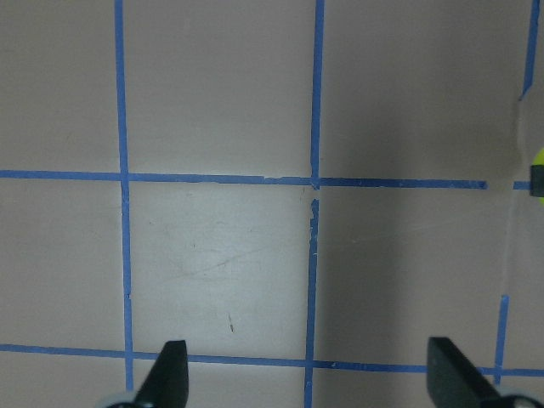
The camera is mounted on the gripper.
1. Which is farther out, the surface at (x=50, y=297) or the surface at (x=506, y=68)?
The surface at (x=50, y=297)
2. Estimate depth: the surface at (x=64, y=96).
487 millimetres
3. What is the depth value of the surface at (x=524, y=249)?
480 millimetres
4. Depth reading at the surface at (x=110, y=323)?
525 millimetres
